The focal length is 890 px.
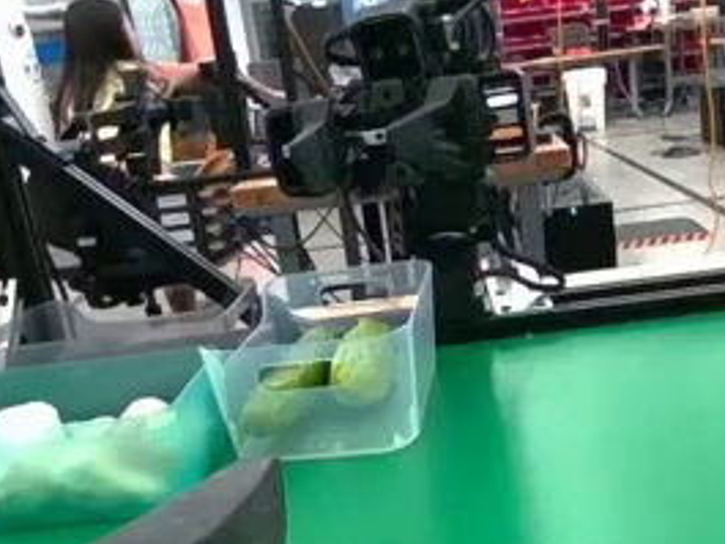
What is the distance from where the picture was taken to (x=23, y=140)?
777mm

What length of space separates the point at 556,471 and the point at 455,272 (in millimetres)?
274

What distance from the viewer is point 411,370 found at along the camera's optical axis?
22.48 inches

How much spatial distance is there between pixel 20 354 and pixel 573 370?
0.422 metres

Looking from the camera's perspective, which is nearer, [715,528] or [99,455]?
[715,528]

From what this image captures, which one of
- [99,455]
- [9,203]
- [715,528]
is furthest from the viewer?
[9,203]

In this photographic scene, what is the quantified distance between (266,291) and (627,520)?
0.380 meters

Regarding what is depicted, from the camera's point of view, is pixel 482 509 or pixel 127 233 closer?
pixel 482 509

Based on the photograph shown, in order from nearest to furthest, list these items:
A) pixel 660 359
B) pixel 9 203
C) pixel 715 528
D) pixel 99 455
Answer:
pixel 715 528 < pixel 99 455 < pixel 660 359 < pixel 9 203

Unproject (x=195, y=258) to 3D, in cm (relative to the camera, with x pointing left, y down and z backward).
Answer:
(14.0, -1.0, -77.9)

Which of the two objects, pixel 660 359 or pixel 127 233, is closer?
pixel 660 359

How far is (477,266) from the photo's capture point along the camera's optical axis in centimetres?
75.6

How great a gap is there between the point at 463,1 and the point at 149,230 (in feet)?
1.062

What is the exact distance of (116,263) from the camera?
2.771 feet

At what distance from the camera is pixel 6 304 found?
2.597 feet

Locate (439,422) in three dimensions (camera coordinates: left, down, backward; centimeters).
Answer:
(-5.4, 10.4, -60.7)

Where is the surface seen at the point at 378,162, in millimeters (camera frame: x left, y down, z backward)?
(-13, -73, -618)

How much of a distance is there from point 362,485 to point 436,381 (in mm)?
169

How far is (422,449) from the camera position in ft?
1.873

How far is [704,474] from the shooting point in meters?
0.476

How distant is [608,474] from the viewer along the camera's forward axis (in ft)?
1.624

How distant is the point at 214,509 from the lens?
0.288 ft

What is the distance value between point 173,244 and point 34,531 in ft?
0.968
